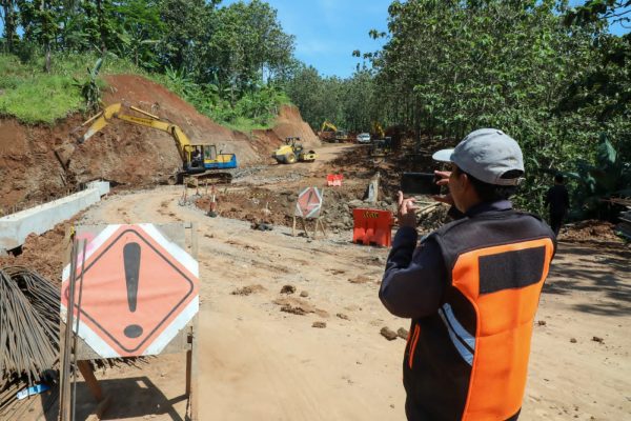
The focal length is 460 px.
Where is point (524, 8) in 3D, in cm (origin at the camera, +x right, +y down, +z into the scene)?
(882, -851, 1933)

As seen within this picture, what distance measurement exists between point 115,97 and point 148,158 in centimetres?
510

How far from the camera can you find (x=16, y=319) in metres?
4.24

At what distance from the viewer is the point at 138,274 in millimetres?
3756

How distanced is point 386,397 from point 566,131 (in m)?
18.5

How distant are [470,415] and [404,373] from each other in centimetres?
32

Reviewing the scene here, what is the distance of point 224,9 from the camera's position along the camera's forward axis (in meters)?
51.3

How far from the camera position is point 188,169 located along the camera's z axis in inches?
1040

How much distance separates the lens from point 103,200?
20.8 metres

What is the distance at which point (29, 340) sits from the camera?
4277 mm

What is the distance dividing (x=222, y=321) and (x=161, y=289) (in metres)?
2.32

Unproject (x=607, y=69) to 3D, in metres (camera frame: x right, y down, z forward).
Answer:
(8.59, -4.13, 13.46)

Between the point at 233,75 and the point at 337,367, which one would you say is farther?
the point at 233,75

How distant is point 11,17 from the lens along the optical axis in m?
34.0

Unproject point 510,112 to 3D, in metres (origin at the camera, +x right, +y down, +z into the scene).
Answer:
(7.62, -3.84, 17.88)

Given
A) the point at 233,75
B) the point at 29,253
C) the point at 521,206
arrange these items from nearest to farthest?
the point at 29,253
the point at 521,206
the point at 233,75

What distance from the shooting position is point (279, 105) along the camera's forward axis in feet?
178

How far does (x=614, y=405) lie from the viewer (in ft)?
13.5

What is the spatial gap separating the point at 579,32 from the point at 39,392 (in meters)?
24.7

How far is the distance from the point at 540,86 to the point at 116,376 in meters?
19.8

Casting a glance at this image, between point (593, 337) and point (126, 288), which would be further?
point (593, 337)

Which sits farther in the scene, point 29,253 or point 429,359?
point 29,253

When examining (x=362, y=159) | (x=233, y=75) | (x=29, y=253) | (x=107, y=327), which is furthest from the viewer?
(x=233, y=75)
